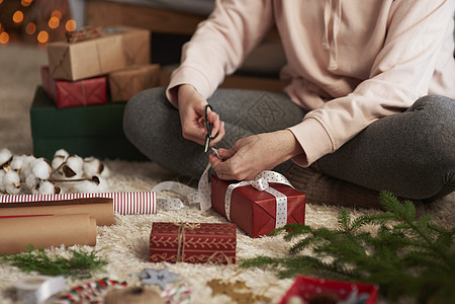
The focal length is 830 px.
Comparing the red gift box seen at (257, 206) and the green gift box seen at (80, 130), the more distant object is the green gift box.
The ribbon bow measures 0.11m across.
